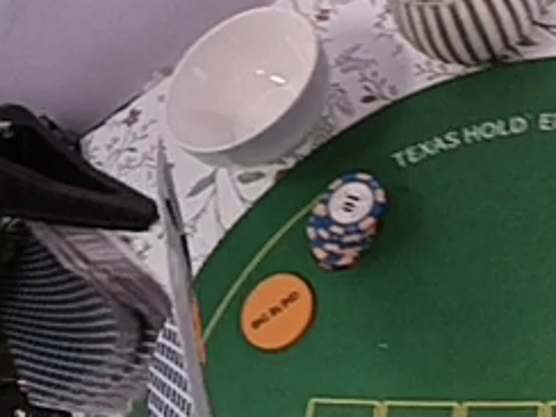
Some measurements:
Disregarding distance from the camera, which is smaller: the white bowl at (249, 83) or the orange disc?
orange disc
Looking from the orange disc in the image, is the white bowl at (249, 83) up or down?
up
